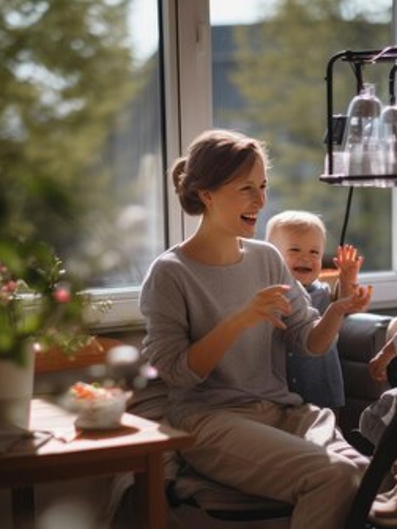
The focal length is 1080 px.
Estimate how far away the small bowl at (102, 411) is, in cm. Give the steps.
Opposite edges: (66, 400), (128, 400)
True size ≈ 12.0 cm
Size in the image = 128 − 66 = 62 px
Depth = focal length × true size ÷ size in the image = 1080 × 12.0 ÷ 62 = 209.0 cm
